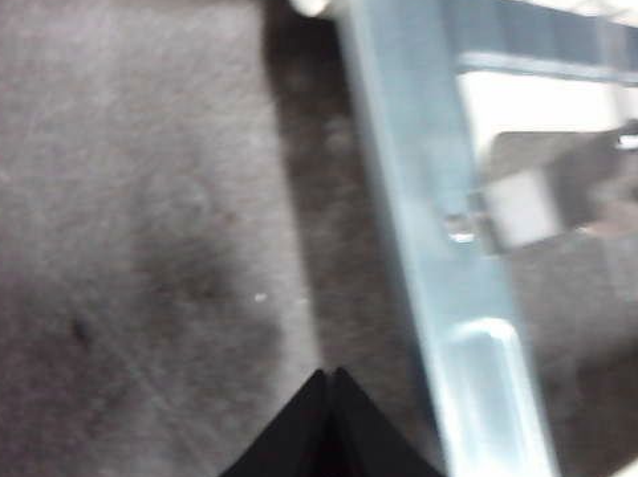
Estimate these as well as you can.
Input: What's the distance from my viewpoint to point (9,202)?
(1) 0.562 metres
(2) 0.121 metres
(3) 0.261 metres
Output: (2) 0.121 metres
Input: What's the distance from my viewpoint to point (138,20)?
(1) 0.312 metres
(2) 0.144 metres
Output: (2) 0.144 metres
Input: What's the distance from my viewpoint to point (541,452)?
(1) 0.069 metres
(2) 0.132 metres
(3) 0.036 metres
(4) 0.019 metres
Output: (2) 0.132 metres
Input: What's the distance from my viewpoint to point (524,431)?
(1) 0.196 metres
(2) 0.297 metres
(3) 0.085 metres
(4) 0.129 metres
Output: (4) 0.129 metres
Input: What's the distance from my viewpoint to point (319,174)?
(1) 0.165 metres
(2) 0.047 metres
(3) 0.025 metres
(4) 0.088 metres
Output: (1) 0.165 metres
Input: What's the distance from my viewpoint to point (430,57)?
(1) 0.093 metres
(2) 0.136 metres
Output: (2) 0.136 metres
